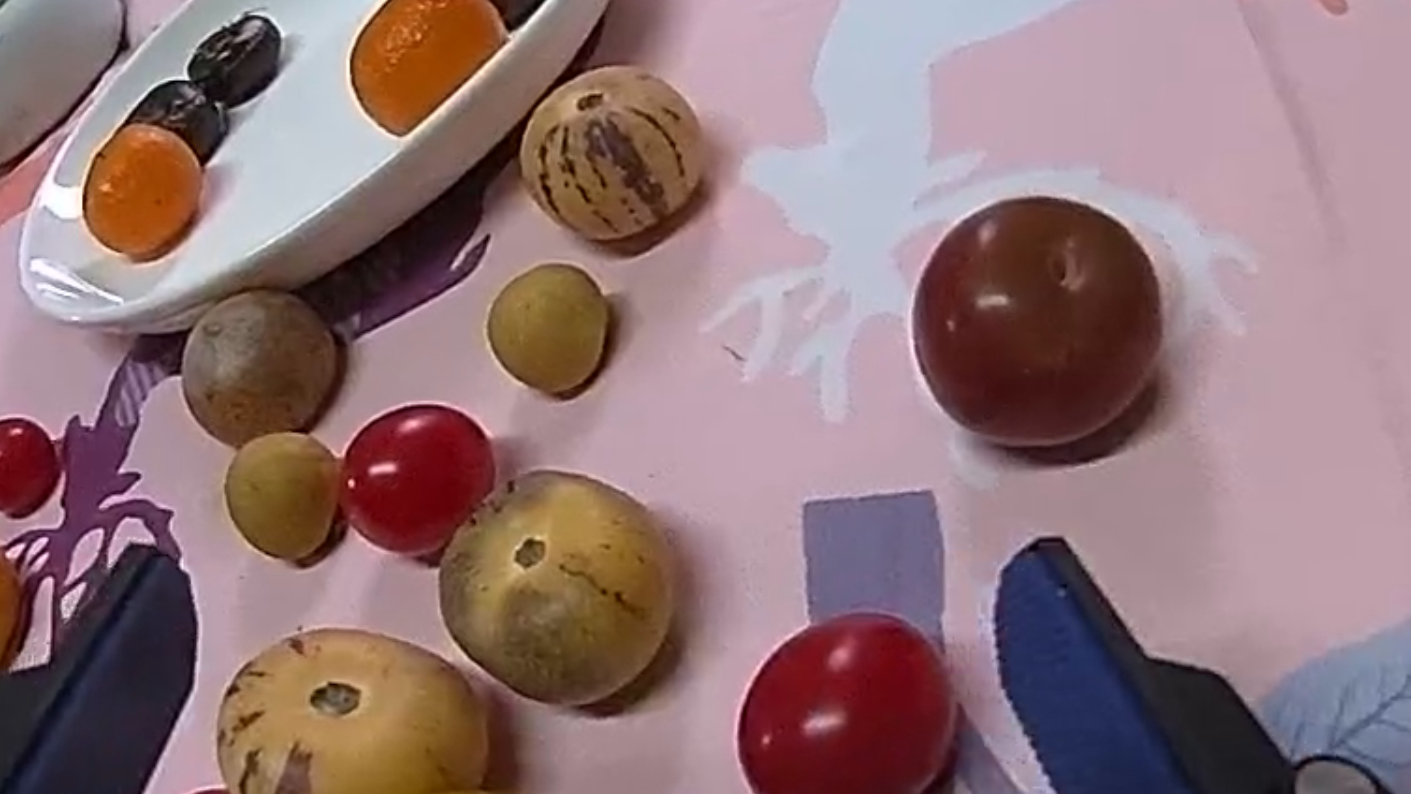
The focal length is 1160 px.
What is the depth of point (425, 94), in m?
0.31
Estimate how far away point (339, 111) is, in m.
0.38
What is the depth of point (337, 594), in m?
0.24
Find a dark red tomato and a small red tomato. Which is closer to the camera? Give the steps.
Dark red tomato: pixel (414, 476), depth ≈ 22.1 cm
Small red tomato: pixel (852, 721), depth ≈ 14.0 cm
Comparison: 14.0 < 22.1
Answer: small red tomato
